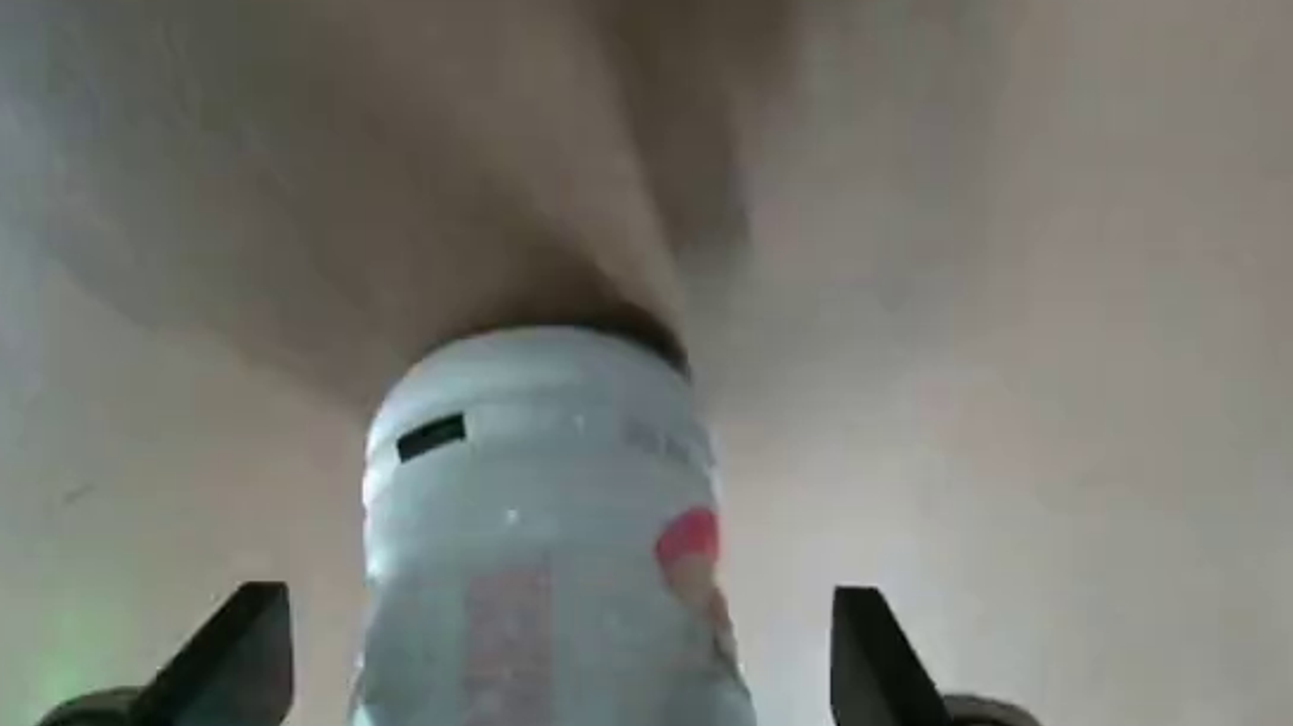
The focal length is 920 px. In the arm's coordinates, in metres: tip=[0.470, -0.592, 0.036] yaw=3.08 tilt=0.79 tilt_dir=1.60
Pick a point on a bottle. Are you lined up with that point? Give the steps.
Bottle: at (551, 620)
Where the gripper would land, going straight down: (557, 397)
Error right in the image ≈ -0.001 m
Error up in the image ≈ 0.028 m, ignoring height (the point only appears below the landing spot because of the viewpoint)
Image right, in the arm's axes = (cos(yaw), sin(yaw)) = (cos(3.08), sin(3.08)) = (-0.998, 0.062)
Image up, in the arm's axes = (-sin(yaw), cos(yaw)) = (-0.062, -0.998)
Move = error right × image right + error up × image up = -0.001 × (-0.998, 0.062) + 0.028 × (-0.062, -0.998) = (-0.001, -0.028) m
Target = tip + move = (0.470, -0.592) + (-0.001, -0.028) = (0.469, -0.620) m
Distance to move = √((-0.001)² + (-0.028)²) = 0.028 m
Lined up (within 0.02 m)? 0.028 ≥ 0.02, so no
